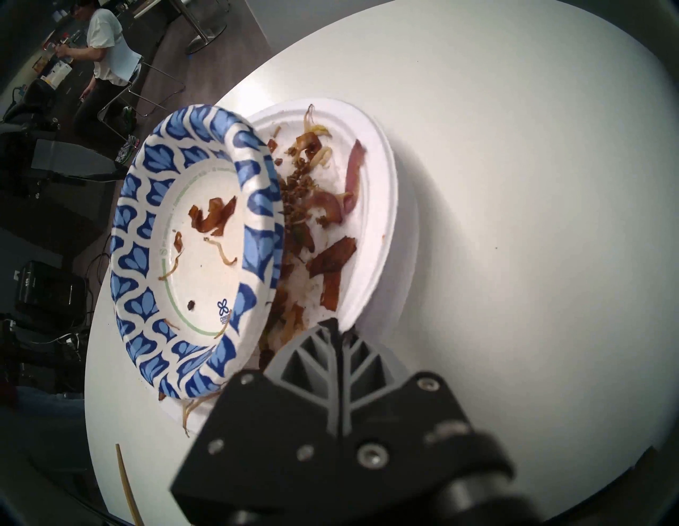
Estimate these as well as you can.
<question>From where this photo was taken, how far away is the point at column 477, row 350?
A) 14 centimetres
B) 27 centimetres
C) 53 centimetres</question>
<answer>A</answer>
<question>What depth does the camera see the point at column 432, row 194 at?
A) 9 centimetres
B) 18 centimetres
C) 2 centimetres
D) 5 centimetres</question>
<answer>B</answer>
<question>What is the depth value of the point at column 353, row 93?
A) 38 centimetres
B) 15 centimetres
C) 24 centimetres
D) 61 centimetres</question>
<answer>C</answer>
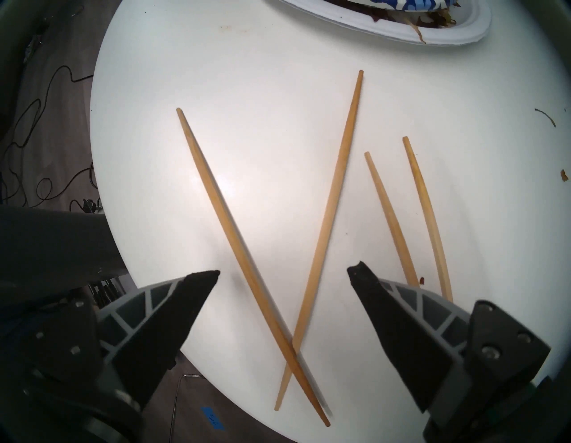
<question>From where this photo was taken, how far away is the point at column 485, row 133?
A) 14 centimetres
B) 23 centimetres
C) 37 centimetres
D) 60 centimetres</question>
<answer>A</answer>
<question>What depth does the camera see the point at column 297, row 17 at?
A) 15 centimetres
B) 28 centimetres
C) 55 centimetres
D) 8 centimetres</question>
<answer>A</answer>
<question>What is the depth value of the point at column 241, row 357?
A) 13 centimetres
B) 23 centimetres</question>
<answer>A</answer>
